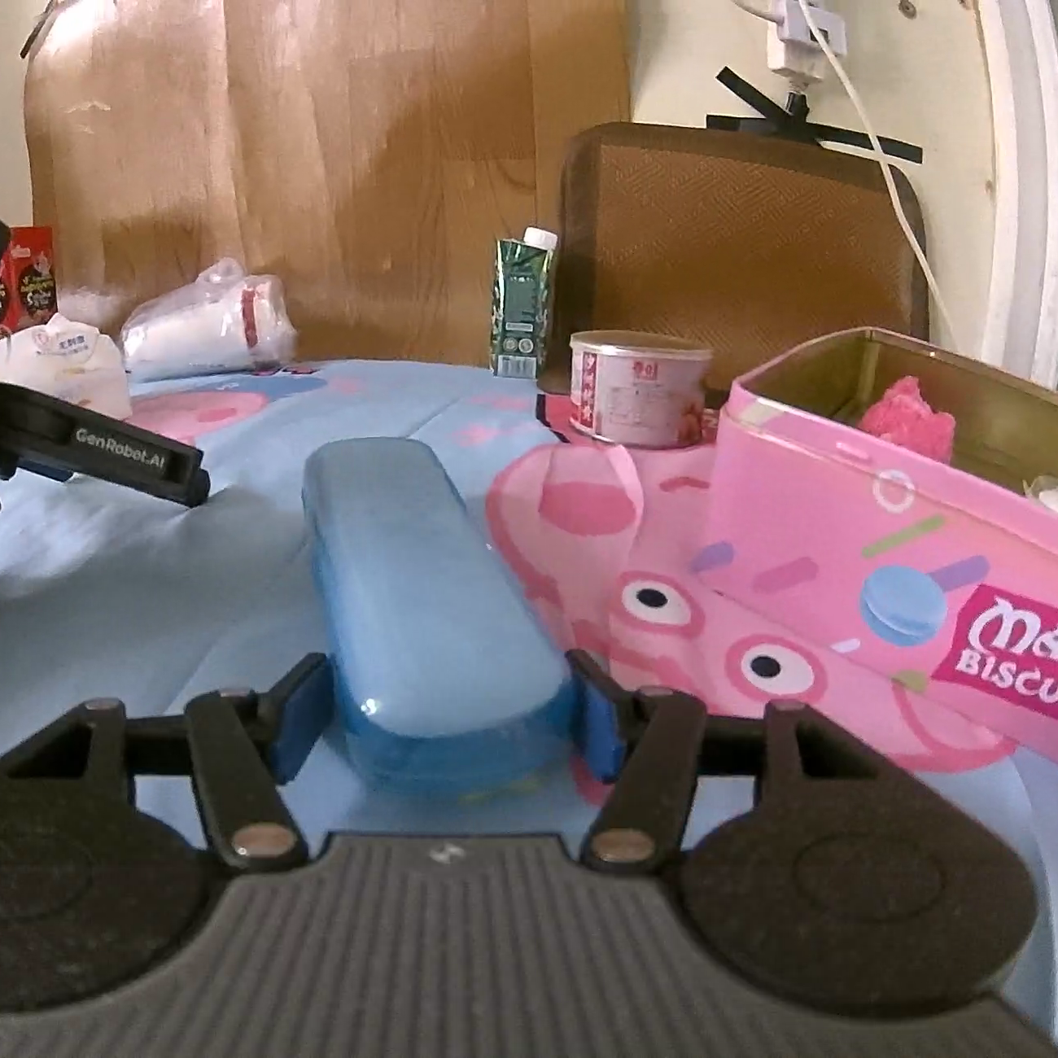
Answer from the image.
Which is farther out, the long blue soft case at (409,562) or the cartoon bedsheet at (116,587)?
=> the cartoon bedsheet
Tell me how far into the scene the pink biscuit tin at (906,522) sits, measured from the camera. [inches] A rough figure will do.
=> 5in
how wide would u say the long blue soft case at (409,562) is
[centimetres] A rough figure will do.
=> 4cm
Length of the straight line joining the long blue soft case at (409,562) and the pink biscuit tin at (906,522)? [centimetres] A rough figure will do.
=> 14cm
